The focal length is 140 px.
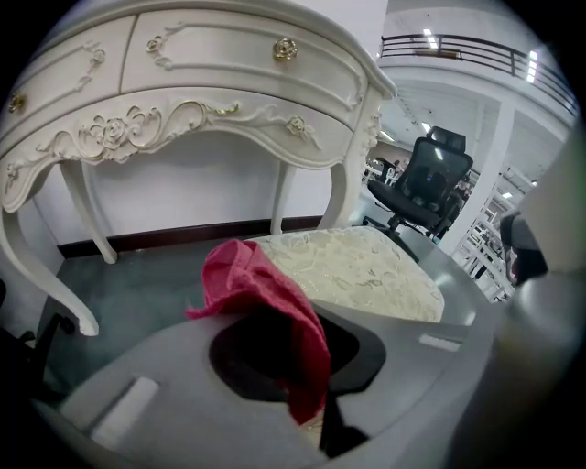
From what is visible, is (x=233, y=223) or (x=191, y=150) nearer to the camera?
(x=191, y=150)

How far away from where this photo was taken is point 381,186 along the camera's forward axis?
0.89m

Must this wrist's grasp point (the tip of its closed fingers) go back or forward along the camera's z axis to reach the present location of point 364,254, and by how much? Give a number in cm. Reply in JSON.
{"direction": "forward", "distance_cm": 10.1}

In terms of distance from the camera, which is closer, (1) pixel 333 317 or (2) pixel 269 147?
(1) pixel 333 317

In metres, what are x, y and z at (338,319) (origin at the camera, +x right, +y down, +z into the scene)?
(0.027, 0.052, 0.071)

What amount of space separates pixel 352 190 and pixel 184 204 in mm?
699

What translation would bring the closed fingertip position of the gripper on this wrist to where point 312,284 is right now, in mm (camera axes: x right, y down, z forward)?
(14, 6, 36)

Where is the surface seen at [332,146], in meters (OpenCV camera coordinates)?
(0.075, -0.157, 0.228)

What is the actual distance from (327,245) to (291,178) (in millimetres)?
512

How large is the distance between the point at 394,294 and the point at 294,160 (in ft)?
0.82

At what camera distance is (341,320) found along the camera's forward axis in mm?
69

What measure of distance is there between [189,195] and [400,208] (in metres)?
1.16

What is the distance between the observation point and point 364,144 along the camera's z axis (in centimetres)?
27.9

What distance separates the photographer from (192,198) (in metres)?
0.55

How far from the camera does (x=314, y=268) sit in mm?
164

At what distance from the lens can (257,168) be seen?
621mm

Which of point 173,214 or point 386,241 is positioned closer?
point 386,241

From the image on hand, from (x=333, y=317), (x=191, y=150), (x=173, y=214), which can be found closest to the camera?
(x=333, y=317)

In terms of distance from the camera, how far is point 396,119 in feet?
9.83

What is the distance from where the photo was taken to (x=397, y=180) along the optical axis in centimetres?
106.1

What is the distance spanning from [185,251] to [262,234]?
45.2 centimetres

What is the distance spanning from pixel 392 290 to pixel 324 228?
0.939ft

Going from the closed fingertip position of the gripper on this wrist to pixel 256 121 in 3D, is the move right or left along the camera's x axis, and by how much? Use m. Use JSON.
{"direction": "left", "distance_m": 0.056}

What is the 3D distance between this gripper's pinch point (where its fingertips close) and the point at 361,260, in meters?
0.13

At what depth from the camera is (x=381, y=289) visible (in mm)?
156

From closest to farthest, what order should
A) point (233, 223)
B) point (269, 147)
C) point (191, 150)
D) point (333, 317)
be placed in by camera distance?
1. point (333, 317)
2. point (269, 147)
3. point (191, 150)
4. point (233, 223)

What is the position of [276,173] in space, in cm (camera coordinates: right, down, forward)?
(-8.5, -29.6, 68.2)
